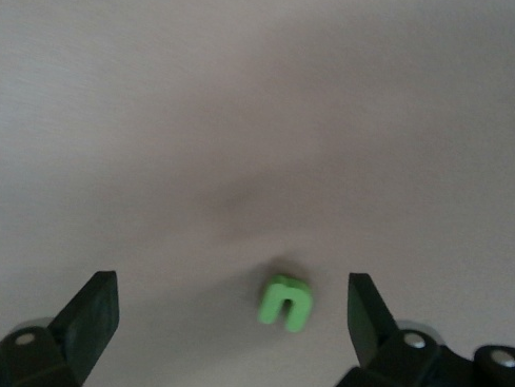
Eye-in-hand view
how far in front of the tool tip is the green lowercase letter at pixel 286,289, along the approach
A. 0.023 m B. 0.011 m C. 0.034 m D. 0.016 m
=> C. 0.034 m
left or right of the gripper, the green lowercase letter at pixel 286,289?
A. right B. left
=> A. right
